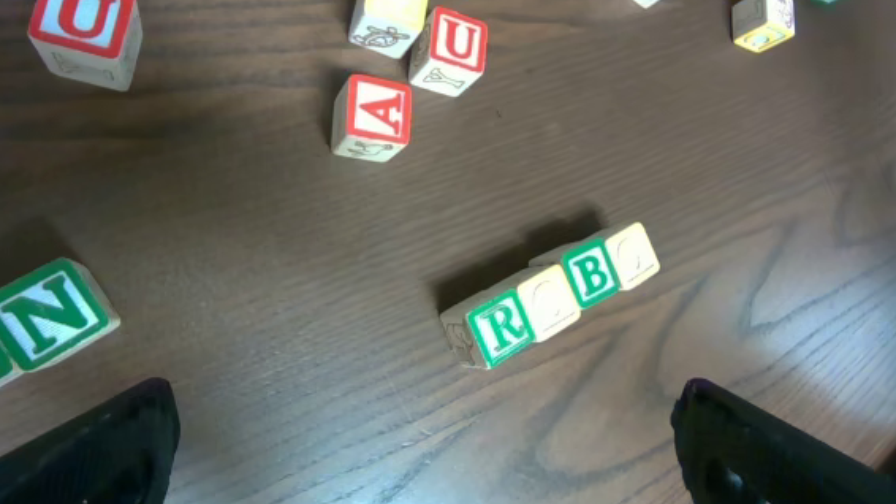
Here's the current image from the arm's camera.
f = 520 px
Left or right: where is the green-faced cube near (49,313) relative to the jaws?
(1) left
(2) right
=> (1) left
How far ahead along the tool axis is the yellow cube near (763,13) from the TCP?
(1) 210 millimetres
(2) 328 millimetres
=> (2) 328 millimetres
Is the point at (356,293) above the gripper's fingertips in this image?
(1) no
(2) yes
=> (2) yes
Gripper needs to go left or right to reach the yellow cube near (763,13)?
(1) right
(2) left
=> (1) right
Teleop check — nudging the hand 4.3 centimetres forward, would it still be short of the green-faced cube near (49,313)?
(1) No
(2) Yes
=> (2) Yes
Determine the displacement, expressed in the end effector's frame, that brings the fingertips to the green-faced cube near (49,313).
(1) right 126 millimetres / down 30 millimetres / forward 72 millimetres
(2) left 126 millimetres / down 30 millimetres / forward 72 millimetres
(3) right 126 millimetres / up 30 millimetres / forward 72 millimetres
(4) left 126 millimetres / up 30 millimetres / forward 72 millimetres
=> (2) left 126 millimetres / down 30 millimetres / forward 72 millimetres
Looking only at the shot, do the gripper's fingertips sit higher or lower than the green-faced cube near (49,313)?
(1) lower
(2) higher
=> (1) lower
